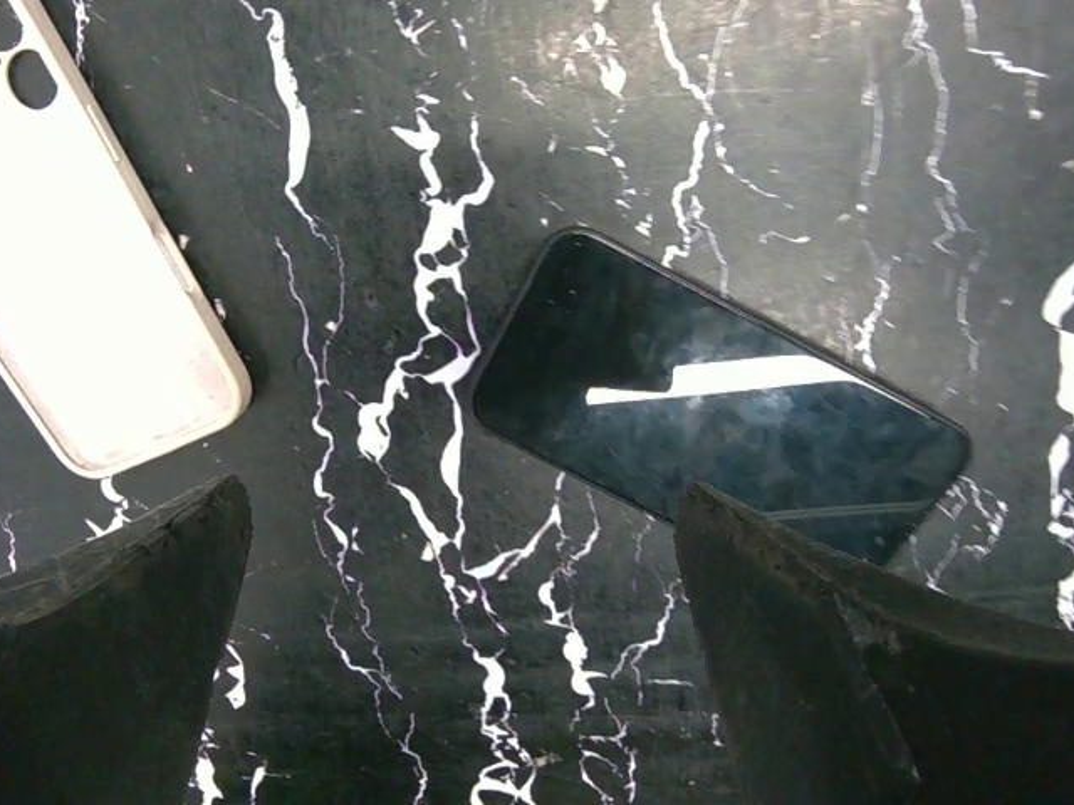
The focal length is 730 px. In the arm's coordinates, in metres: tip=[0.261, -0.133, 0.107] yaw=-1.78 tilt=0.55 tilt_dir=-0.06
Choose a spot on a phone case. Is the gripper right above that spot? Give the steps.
Phone case: at (2, 176)
Where the gripper would land: (489, 375)
Error right in the picture ≈ -0.154 m
Error up in the picture ≈ 0.060 m
Picture right, in the arm's axes = (cos(yaw), sin(yaw)) = (cos(-1.78), sin(-1.78)) = (-0.208, -0.978)
Picture up, in the arm's axes = (-sin(yaw), cos(yaw)) = (0.978, -0.208)
Move = error right × picture right + error up × picture up = -0.154 × (-0.208, -0.978) + 0.060 × (0.978, -0.208) = (0.091, 0.138) m
Target = tip + move = (0.261, -0.133) + (0.091, 0.138) = (0.352, 0.005) m
Length of the move = √(0.091² + 0.138²) = 0.165 m
Lined up (within 0.02 m)? 0.165 ≥ 0.02, so no
